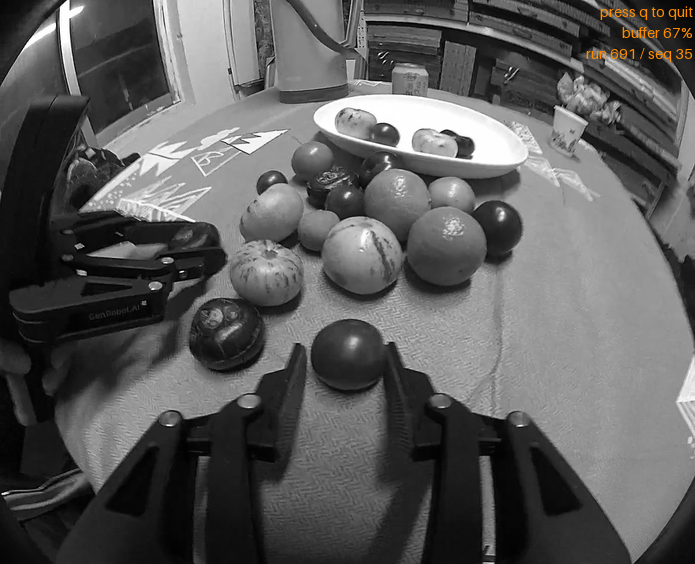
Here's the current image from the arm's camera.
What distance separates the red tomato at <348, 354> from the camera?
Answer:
4.0 in
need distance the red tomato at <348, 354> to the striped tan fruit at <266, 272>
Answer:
2.3 in
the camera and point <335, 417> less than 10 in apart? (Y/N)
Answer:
Y
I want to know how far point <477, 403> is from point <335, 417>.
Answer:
2.7 in
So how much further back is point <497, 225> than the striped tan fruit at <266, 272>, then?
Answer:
0.8 in
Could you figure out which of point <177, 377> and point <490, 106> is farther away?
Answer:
point <490, 106>
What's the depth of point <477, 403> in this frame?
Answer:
4.2 in
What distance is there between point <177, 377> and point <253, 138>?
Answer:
13.3 in
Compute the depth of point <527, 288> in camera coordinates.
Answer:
5.8 in
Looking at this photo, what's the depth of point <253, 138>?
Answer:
12.9 in
